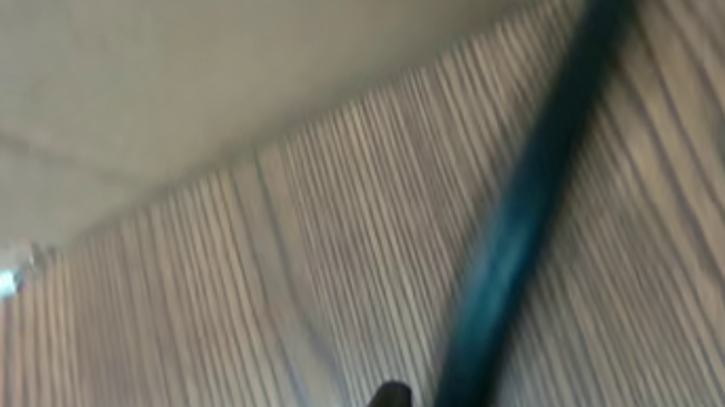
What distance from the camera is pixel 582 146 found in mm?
225

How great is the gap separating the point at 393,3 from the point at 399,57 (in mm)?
32

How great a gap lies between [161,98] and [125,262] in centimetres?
10.0

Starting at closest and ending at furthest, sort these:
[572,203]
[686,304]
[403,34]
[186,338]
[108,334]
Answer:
[686,304] → [572,203] → [403,34] → [186,338] → [108,334]

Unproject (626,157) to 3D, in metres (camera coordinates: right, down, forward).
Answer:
(0.087, -0.015, 0.217)

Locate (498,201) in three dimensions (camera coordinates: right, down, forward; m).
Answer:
(0.048, -0.001, 0.236)

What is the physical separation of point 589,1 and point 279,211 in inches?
5.66

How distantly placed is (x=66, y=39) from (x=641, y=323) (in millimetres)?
193

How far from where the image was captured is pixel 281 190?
0.283 meters

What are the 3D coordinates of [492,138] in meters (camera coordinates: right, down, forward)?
(0.047, -0.023, 0.242)

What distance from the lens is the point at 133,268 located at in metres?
0.314

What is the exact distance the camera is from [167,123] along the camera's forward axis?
26.2 cm

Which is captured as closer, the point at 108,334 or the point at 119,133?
the point at 119,133

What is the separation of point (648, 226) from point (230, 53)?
147 mm

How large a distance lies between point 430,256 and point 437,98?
0.059 meters

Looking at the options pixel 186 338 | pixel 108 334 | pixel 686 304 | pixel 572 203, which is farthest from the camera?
pixel 108 334

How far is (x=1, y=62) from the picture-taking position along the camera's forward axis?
21.2 cm

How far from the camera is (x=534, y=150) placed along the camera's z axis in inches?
9.14

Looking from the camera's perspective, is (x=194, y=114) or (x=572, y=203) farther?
(x=194, y=114)

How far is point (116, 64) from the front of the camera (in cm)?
22.5

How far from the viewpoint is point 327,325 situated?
0.261 m

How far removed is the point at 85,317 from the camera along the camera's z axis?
323mm

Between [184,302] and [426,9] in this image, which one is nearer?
[426,9]
